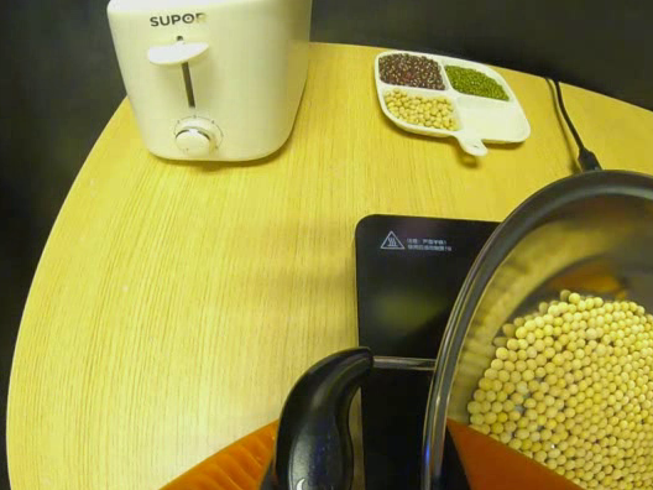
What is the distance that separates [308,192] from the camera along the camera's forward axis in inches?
10.67

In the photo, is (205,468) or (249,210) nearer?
(205,468)

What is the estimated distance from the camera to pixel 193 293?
0.224 metres

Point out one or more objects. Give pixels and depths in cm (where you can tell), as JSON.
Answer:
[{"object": "induction cooktop", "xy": [417, 277]}, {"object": "white toaster", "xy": [213, 50], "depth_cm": 19.7}, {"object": "pot", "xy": [626, 345], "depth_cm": 16.1}, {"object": "black side handle", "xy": [319, 458], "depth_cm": 9.7}]

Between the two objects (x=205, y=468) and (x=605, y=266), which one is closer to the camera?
(x=205, y=468)

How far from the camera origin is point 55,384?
0.184 metres

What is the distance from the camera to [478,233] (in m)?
0.225

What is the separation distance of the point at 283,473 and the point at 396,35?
452 millimetres

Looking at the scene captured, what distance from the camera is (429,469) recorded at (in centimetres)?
9.5

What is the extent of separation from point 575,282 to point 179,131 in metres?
0.266

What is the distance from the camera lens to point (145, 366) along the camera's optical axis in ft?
0.643

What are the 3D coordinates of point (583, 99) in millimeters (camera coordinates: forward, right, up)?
(390, 317, 213)

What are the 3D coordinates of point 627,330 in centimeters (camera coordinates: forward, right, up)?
(16.4, 16.2, -5.3)

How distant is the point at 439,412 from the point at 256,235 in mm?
177

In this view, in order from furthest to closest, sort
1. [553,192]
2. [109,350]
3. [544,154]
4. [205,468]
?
[544,154] > [109,350] > [553,192] > [205,468]

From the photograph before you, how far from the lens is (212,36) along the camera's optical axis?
190 millimetres

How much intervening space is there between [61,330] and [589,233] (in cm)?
30.4

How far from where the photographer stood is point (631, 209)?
146 millimetres
